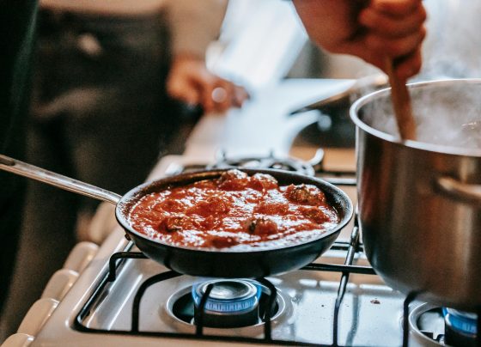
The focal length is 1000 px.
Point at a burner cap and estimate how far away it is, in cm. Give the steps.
Position in the image: (228, 302)
Opposite edges: (193, 300), (258, 305)
Size in the image = sqrt((258 - 193)^2 + (305 - 300)^2) = 65 px
Physical size: about 6.6 cm
Depth = focal length * physical size / size in the image = 1000 * 6.6 / 65 = 101.5 cm
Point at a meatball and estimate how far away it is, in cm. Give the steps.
Position in the image: (212, 206)
Opposite edges: (187, 211), (231, 202)
Size in the image = sqrt((231 - 187)^2 + (211 - 202)^2) = 45 px
Physical size: about 4.8 cm
Depth = focal length * physical size / size in the image = 1000 * 4.8 / 45 = 106.7 cm
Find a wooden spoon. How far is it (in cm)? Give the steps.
Position in the image: (401, 103)
Opposite edges: (389, 57), (410, 139)
Size in the image = sqrt((410 - 389)^2 + (139 - 57)^2) = 85 px
Physical size: about 8.5 cm
Depth = focal length * physical size / size in the image = 1000 * 8.5 / 85 = 100.0 cm
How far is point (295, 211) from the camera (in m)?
1.052
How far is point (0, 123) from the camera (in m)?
1.256
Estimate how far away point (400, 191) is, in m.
0.914
